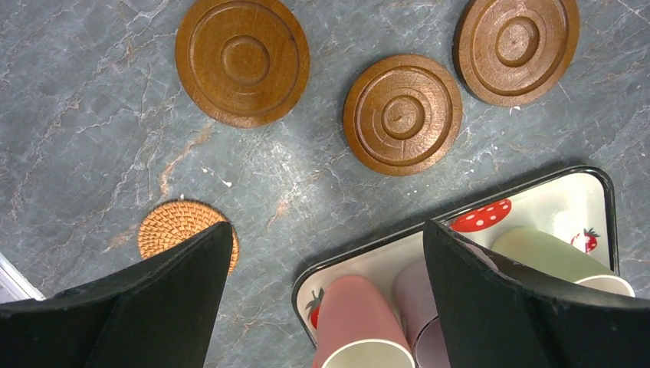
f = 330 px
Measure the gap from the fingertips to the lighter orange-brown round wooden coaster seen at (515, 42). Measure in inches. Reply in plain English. Around 10.2 inches to the lighter orange-brown round wooden coaster seen at (515, 42).
